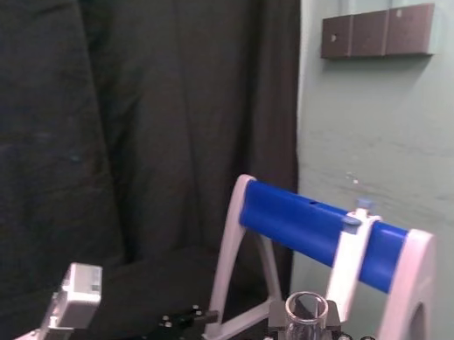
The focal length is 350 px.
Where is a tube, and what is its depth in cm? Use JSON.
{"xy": [305, 307], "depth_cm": 14.2}
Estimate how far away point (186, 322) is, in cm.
44.6
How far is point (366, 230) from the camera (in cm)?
36.1
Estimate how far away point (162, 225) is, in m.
0.854
